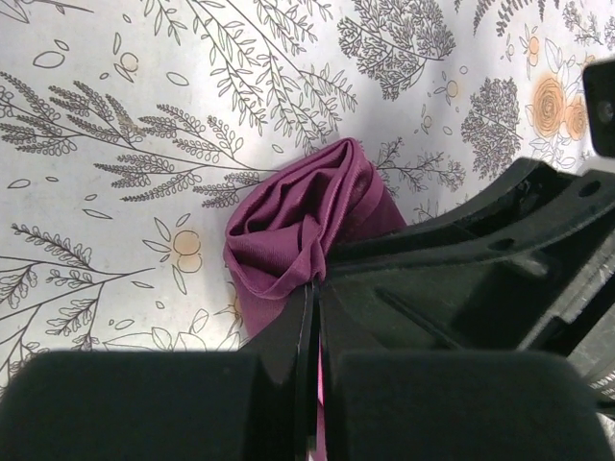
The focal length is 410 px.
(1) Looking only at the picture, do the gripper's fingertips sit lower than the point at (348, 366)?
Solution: No.
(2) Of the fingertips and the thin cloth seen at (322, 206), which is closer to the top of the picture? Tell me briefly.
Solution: The thin cloth seen at (322, 206) is closer to the top edge than the fingertips.
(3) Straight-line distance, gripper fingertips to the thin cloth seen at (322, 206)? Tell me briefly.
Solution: Looks like 3.6 centimetres.
